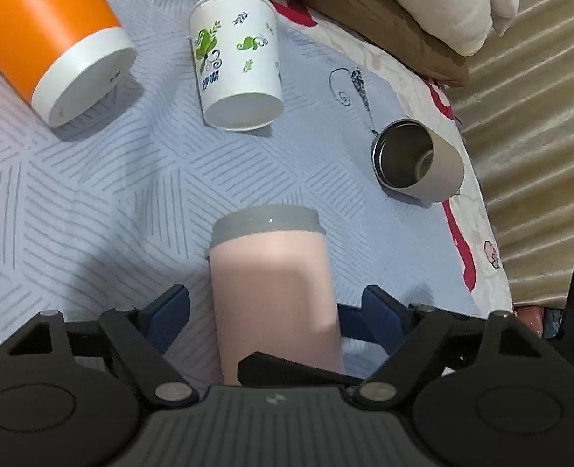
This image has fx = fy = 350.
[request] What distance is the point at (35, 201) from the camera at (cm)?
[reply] around 13.1 cm
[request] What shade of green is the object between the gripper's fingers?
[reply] It isn't green; it's pale pink
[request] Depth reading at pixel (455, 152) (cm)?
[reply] around 35.3 cm
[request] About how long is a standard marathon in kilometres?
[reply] About 42 kilometres
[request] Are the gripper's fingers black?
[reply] Yes, they are black
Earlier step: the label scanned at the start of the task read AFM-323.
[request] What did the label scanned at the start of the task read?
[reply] The label read AFM-323.
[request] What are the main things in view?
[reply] Several cups, a patterned cloth and a black gripper
